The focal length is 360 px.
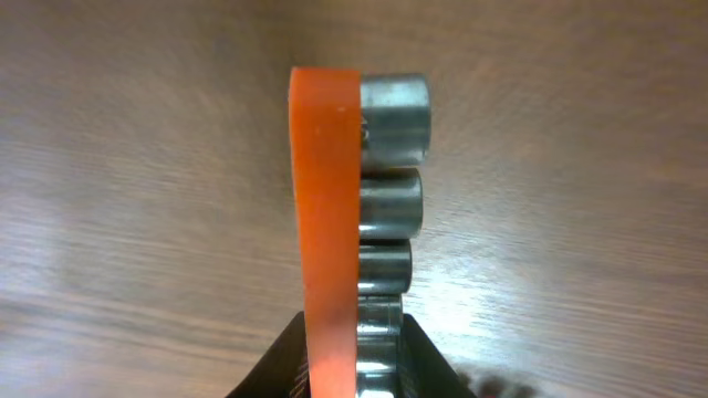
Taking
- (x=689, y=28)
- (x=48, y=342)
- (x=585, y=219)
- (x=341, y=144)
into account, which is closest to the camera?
(x=341, y=144)

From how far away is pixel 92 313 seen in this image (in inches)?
7.31

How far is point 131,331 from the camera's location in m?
0.189

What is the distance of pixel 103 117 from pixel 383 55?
0.118m

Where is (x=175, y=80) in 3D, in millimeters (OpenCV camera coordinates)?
(-70, -47, 142)

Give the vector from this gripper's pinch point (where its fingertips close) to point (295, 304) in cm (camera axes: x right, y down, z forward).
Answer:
(-2.7, 1.9, 8.6)

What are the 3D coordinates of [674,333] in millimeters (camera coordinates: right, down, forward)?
(166, 70, 182)

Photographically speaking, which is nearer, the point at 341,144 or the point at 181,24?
the point at 341,144

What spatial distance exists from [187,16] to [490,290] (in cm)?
17.7

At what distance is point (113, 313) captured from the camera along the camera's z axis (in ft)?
0.608

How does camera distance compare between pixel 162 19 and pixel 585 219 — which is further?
pixel 585 219

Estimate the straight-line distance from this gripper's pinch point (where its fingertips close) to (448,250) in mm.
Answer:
87

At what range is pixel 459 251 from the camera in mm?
167

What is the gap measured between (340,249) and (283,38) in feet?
0.342

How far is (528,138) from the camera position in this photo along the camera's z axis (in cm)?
14.7

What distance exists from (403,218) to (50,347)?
9.05 inches

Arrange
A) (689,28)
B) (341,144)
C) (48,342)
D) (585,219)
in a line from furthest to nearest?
(48,342) → (585,219) → (689,28) → (341,144)

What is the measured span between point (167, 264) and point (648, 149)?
0.221 meters

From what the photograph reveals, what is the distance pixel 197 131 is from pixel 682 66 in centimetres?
19.3

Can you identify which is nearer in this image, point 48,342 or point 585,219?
point 585,219

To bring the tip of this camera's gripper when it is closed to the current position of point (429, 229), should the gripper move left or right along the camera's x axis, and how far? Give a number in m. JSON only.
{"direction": "right", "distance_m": 0.036}

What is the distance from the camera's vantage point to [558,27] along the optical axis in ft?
0.434

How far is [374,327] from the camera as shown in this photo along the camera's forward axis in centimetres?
7.8

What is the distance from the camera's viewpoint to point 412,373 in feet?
0.219

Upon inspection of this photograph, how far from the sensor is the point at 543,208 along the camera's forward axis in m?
0.159

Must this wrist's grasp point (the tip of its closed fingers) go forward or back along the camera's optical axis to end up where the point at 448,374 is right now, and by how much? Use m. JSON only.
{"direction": "back", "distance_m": 0.033}

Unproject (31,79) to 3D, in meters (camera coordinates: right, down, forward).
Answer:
(-0.129, -0.048, 0.143)
